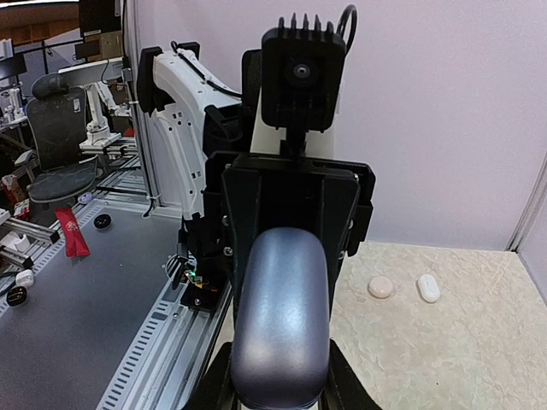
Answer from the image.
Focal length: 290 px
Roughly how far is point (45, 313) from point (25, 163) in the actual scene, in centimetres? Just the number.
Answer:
167.5
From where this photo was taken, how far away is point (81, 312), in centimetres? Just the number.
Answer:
44.8
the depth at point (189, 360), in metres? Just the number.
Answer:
0.397
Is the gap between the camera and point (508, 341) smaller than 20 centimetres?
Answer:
no
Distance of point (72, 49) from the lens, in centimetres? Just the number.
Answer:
314.3
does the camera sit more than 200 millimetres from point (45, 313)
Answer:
yes
